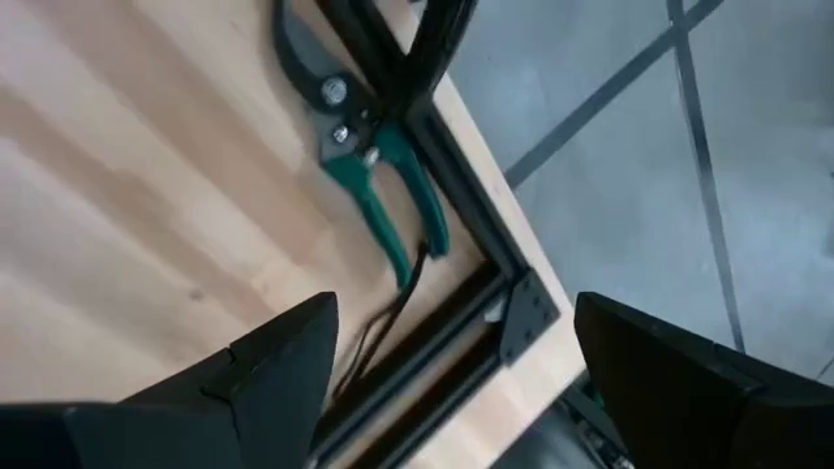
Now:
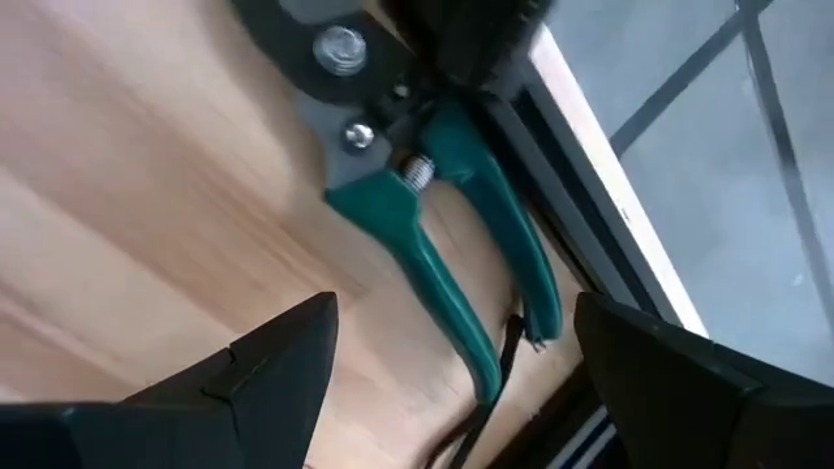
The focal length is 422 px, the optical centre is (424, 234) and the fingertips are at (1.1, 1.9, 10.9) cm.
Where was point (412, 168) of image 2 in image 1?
[368, 153]
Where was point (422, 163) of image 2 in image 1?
[373, 150]
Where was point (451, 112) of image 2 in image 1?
[391, 126]
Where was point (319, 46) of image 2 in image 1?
[324, 89]
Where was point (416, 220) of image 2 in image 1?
[369, 182]
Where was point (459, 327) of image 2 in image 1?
[390, 248]
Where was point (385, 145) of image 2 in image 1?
[354, 139]
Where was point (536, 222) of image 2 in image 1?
[436, 188]
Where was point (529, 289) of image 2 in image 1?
[430, 227]
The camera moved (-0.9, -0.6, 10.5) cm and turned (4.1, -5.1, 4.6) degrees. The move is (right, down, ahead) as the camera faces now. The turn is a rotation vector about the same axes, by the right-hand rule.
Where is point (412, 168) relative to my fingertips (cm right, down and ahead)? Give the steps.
Same point in image 1: (368, 153)
Lens distortion: small
Corrected for the turn = (368, 153) rotated by (-4.1, 5.1, -4.6) degrees = (401, 188)
Parallax in y = 188 - 168 = 20 px
Pixels from centre = 188 - 234 = -46 px
Depth = (focal length * move down - pixels from centre * move ahead) / parallax = (422 * (-0.6) - (-46) * 10.5) / 20 = (-253.2 - (-483)) / 20 = 229.8 / 20 = 11.5 cm
Right of the camera = (x - centre x) * depth / focal length = (412 - 424) * 11.5 / 422 = -0.3 cm
Down from the camera = (y - centre y) * depth / focal length = (168 - 234) * 11.5 / 422 = -1.8 cm
Offset = (right, down, depth) - fingertips = (-0.3, -1.8, 11.5) - (1.1, 1.9, 10.9) = (-1.4, -3.7, 0.6) cm
Between the fingers? no
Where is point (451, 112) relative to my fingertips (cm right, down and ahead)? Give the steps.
Same point in image 1: (391, 126)
Lens distortion: small
Corrected for the turn = (391, 126) rotated by (-4.1, 5.1, -4.6) degrees = (422, 159)
Parallax in y = 159 - 112 = 47 px
Pixels from centre = 159 - 234 = -75 px
Depth = (focal length * move down - pixels from centre * move ahead) / parallax = (422 * (-0.6) - (-75) * 10.5) / 47 = (-253.2 - (-787.5)) / 47 = 534.3 / 47 = 11.4 cm
Right of the camera = (x - centre x) * depth / focal length = (451 - 424) * 11.4 / 422 = 0.7 cm
Down from the camera = (y - centre y) * depth / focal length = (112 - 234) * 11.4 / 422 = -3.3 cm
Offset = (right, down, depth) - fingertips = (0.7, -3.3, 11.4) - (1.1, 1.9, 10.9) = (-0.4, -5.2, 0.5) cm
Between the fingers? no
